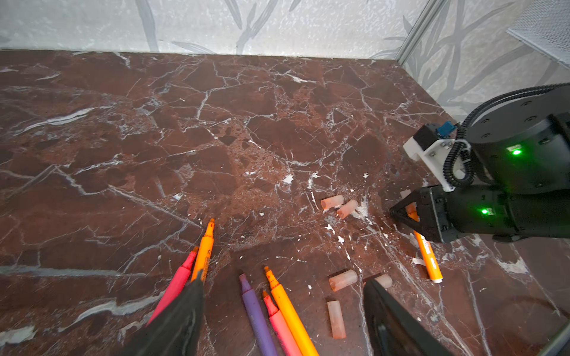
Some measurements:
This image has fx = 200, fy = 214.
| the spot at column 421, row 34 behind the spot at column 72, row 66 (depth) | 304 mm |
| measured depth of the pink-red pen at column 278, row 320 | 225 mm |
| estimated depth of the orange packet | no orange packet visible |
| farther from viewpoint the spot at column 97, row 168 vs the purple pen | the spot at column 97, row 168 |
| farther of the spot at column 488, row 22 and the capped orange pen at column 427, row 256 | the spot at column 488, row 22 |
